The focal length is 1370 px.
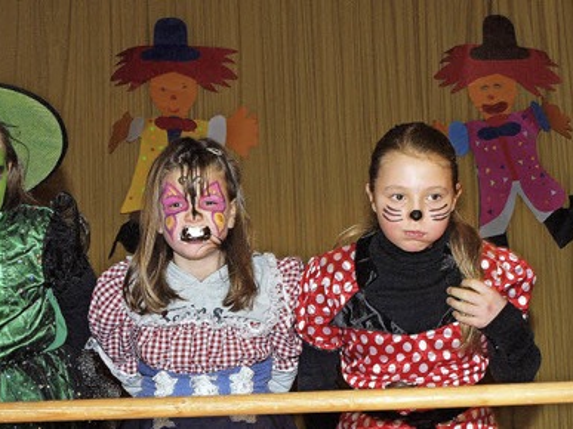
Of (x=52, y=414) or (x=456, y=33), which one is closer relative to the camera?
(x=52, y=414)

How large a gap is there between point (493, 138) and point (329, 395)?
3103 millimetres

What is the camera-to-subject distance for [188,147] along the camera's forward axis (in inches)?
118

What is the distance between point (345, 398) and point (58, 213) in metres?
1.11

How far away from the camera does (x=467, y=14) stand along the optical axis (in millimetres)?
5284

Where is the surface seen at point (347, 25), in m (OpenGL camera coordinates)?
(0.23, 0.73, -5.30)

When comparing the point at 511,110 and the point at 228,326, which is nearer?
the point at 228,326

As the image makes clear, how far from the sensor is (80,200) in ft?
17.5

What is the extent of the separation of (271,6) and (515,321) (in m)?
2.80

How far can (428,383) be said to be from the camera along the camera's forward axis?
280 cm

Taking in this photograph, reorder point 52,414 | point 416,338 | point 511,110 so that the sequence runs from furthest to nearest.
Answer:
point 511,110
point 416,338
point 52,414

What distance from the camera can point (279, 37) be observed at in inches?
209

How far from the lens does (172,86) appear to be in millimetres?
5312

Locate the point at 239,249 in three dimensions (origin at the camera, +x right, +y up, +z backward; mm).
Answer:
(-104, -76, -3001)

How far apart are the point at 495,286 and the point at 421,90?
251 cm

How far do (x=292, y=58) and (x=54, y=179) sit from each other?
103cm

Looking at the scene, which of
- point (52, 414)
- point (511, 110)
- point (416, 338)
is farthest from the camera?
point (511, 110)

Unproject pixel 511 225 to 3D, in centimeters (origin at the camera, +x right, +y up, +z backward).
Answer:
(86, -4, -523)

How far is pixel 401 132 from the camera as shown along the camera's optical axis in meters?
2.86

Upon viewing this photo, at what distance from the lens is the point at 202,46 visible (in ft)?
17.5

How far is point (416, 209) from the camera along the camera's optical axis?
2.77m

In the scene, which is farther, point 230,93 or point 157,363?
point 230,93

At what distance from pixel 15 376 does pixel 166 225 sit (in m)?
0.47
